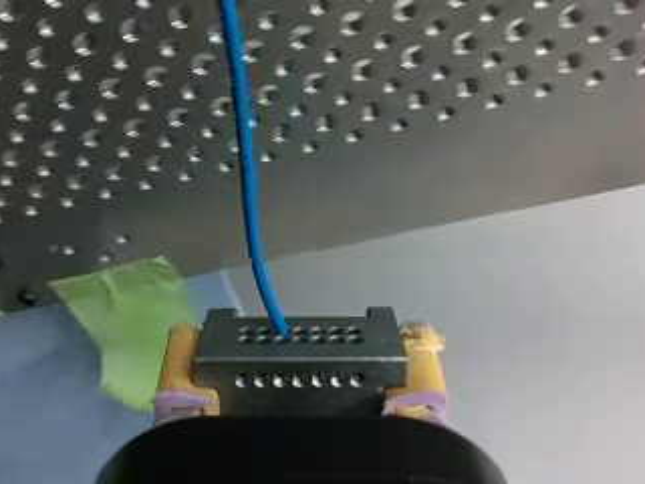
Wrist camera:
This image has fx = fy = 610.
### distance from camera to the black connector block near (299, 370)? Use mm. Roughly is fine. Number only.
113

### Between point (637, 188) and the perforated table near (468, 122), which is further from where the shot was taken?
point (637, 188)

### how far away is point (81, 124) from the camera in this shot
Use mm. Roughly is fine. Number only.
257

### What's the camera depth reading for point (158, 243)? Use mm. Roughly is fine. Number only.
312

